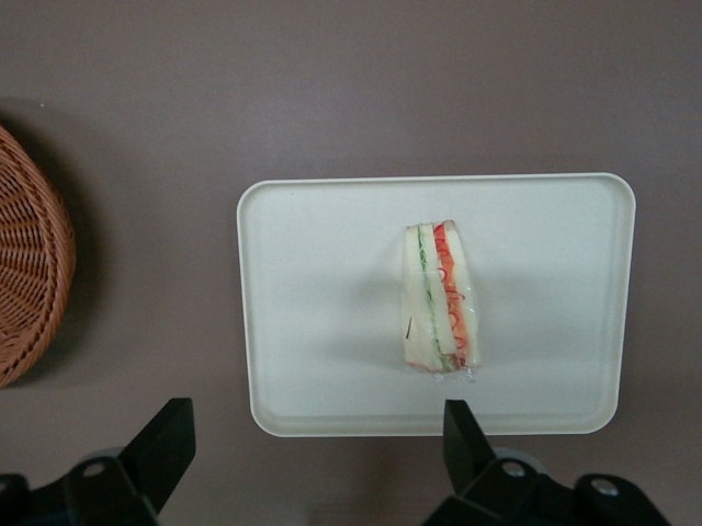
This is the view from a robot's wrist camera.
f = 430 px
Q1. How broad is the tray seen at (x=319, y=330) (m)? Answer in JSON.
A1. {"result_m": 0.265}

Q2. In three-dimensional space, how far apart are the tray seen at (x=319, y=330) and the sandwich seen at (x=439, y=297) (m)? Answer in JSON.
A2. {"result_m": 0.137}

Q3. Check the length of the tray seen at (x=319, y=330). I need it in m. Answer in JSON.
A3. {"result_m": 0.385}

